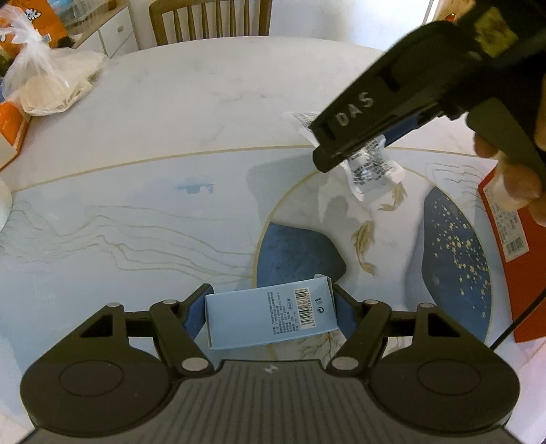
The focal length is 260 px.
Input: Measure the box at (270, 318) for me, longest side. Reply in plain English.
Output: The real-world length of the box at (270, 318) comes to approximately 2.6 inches.
